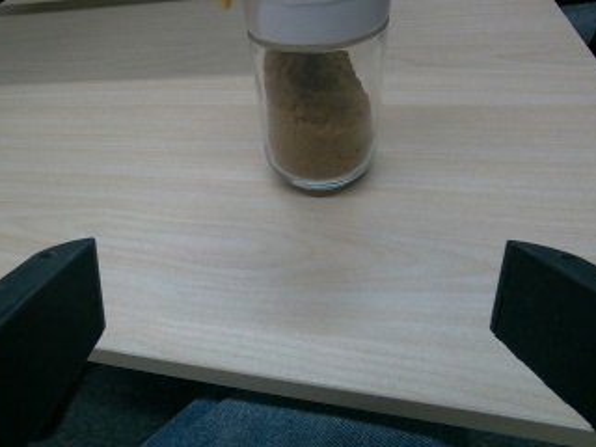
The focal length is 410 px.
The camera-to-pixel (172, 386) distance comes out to 15.6 cm.
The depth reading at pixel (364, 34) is 15.3 cm.
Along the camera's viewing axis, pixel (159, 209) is 20.6 cm out.
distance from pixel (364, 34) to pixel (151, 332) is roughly 14.1 cm
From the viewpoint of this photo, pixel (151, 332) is 15.6 cm away.
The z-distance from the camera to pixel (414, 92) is 26.5 cm.
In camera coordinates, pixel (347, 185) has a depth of 20.8 cm.
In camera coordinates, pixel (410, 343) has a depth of 14.8 cm.
